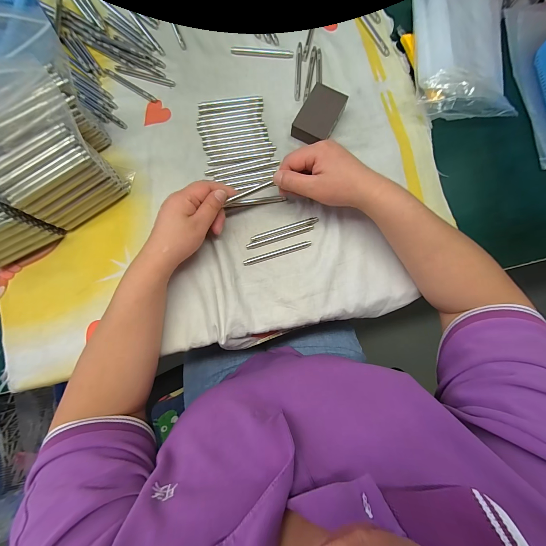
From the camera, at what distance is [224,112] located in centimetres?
36.5

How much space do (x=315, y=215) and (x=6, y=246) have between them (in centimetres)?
38.6

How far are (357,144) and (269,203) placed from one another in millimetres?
151

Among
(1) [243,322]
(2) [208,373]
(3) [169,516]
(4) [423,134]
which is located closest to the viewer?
(3) [169,516]

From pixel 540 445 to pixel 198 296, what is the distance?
1.060 ft

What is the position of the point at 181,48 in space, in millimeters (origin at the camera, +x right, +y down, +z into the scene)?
(-140, -344, 385)

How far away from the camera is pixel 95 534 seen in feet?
0.545

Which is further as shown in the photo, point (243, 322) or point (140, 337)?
point (243, 322)

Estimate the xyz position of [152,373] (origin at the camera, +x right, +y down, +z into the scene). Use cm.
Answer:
(-14.4, 12.0, 29.8)

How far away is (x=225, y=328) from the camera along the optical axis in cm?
32.2

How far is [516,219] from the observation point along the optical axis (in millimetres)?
356

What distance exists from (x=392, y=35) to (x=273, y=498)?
59.4 cm

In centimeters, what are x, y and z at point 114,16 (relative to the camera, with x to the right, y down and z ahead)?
(-24.8, -39.9, 39.1)

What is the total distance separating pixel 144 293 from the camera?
270 millimetres

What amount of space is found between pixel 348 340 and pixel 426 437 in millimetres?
296

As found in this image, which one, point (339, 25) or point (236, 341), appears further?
point (339, 25)

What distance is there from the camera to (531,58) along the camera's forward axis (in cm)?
37.6

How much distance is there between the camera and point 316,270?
1.089 feet

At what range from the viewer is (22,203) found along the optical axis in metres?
0.270

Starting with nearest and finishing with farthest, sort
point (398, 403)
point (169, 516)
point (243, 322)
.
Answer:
point (169, 516)
point (398, 403)
point (243, 322)

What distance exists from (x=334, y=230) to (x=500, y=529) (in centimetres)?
28.8

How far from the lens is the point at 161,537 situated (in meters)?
0.162

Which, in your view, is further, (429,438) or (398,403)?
(398,403)
